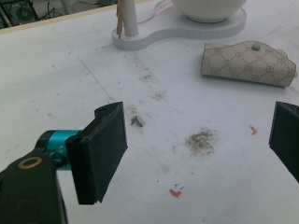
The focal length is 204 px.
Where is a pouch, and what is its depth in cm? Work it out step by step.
Position in the image: (249, 64)
Opposite edges: (202, 54), (295, 68)
Apparent size = √((295 − 202)² + (68 − 54)²) = 94 px
Physical size ≈ 10.7 cm
Distance = focal length × physical size ÷ apparent size = 204 × 10.7 ÷ 94 = 23.2 cm
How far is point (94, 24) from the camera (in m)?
0.349
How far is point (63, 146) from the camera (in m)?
0.076
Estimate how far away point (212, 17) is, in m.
0.315
